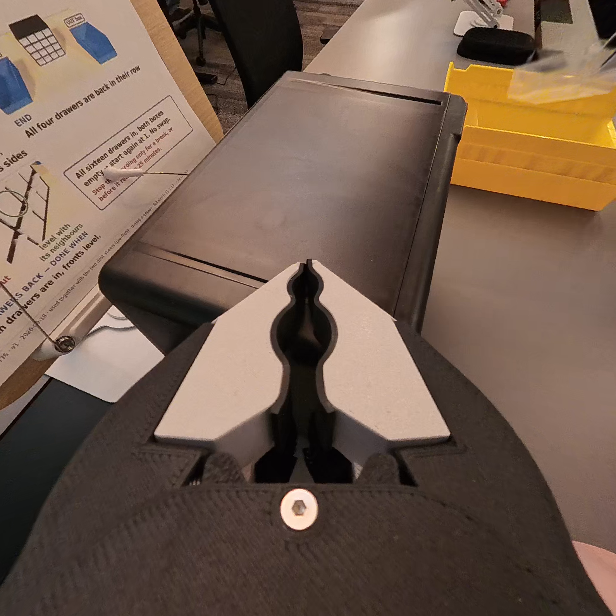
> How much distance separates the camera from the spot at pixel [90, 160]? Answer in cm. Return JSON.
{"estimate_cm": 23.0}
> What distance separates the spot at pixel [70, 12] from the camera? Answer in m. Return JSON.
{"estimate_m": 0.206}
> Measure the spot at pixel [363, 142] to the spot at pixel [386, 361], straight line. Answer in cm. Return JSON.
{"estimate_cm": 18.5}
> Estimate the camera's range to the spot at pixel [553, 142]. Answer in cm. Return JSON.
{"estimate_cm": 41.0}
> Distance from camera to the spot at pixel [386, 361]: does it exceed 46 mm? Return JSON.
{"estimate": true}
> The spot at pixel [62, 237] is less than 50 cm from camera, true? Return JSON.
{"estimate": true}
